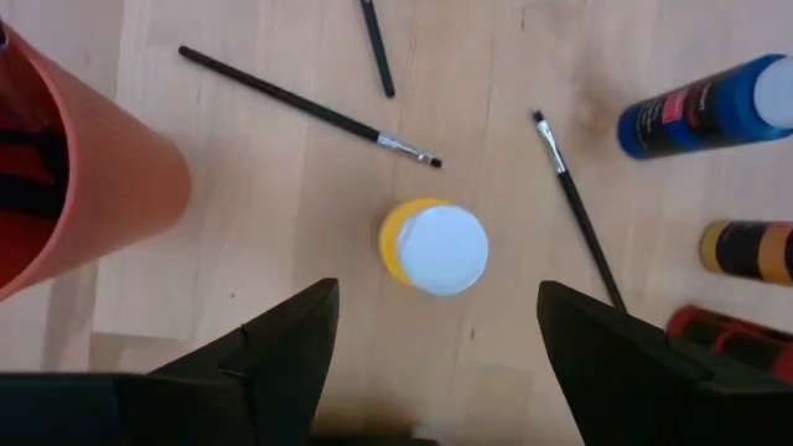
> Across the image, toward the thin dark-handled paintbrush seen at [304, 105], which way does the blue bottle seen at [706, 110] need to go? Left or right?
Left.
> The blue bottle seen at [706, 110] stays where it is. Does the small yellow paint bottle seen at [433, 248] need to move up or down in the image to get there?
Up.
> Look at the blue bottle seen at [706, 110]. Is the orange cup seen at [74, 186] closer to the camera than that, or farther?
Closer.
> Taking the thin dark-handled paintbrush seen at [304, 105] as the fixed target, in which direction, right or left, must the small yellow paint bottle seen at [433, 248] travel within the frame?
Left.
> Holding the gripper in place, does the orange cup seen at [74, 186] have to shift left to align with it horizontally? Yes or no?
No.
